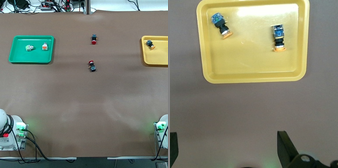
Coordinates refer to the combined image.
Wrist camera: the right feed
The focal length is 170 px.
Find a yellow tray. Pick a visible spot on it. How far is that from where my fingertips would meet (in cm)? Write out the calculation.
Where the fingertips would meet: at (227, 134), depth ≈ 16.4 cm
Yellow tray: at (250, 72), depth ≈ 57.4 cm
Ahead = object depth − fingertip depth = 57.4 − 16.4 = 41.0 cm
Right of the fingertips ≈ 5.1 cm
Down from the fingertips ≈ -6.1 cm
Total distance = √(ahead² + right² + down²) = √(41.0² + 5.1² + (-6.1)²) = 41.8 cm
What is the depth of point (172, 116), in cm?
63.9
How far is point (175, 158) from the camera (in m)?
0.142
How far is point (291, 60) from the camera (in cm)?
55.4
